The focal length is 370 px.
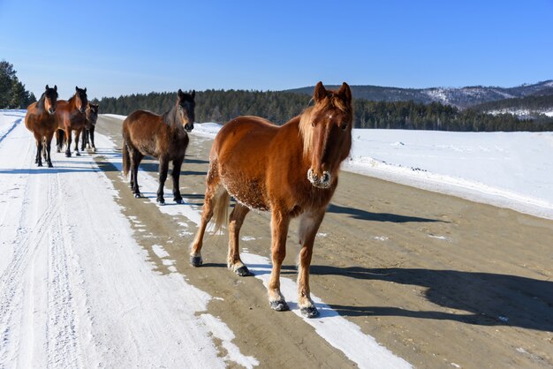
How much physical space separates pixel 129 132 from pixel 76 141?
305 inches

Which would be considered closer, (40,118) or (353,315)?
(353,315)

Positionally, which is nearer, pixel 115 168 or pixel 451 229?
pixel 451 229

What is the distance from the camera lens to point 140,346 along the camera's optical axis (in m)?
2.99

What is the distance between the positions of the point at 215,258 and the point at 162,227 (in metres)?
1.65

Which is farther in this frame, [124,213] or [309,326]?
[124,213]

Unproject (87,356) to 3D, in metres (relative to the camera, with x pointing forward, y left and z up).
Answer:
(2.82, 1.45, -1.32)

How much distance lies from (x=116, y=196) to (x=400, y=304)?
6.67 metres

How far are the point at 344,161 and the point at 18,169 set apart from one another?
35.0 feet

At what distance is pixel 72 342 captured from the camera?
9.77 feet

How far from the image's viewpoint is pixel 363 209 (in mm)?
8023

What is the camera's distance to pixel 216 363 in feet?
9.30

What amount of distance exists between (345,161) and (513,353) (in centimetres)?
226

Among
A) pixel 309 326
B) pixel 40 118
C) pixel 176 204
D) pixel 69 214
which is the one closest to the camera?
pixel 309 326

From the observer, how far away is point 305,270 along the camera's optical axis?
12.8 feet

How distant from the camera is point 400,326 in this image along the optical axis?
11.6 ft

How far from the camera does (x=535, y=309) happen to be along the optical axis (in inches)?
155

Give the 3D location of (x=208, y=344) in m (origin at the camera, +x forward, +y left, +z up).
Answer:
(3.07, 0.57, -1.34)

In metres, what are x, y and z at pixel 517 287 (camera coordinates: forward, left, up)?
(4.44, -2.92, -1.25)

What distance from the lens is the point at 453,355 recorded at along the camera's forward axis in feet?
10.2

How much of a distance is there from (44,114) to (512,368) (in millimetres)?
13569

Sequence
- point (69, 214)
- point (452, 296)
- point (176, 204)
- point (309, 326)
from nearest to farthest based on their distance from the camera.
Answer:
point (309, 326), point (452, 296), point (69, 214), point (176, 204)

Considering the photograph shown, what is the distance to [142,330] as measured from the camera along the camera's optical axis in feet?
10.6
